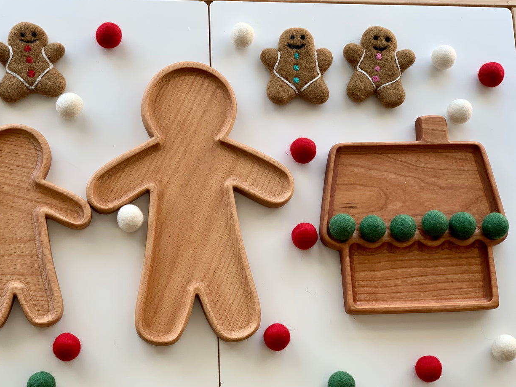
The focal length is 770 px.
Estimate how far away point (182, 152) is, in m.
0.651
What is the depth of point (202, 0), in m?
0.694
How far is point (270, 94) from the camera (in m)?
0.672
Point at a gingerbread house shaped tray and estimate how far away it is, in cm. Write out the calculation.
Pixel: (413, 196)
Edge pixels: (398, 143), (431, 311)
Size in pixels = √((431 − 398)² + (311 − 143)²) = 171 px
Real size ≈ 14.7 cm
Distance from the camera = focal length × real size ÷ size in pixels = 770 × 14.7 ÷ 171 = 66.2 cm
